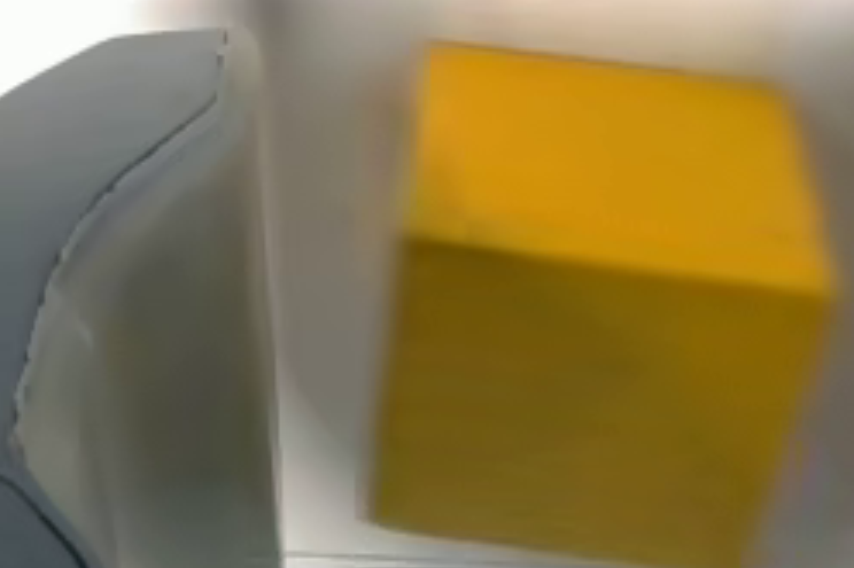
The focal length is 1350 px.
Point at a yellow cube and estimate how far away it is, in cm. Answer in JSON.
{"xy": [607, 304], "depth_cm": 12.6}
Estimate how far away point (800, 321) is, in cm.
12.3
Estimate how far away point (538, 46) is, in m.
0.157
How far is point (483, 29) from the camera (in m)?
0.157
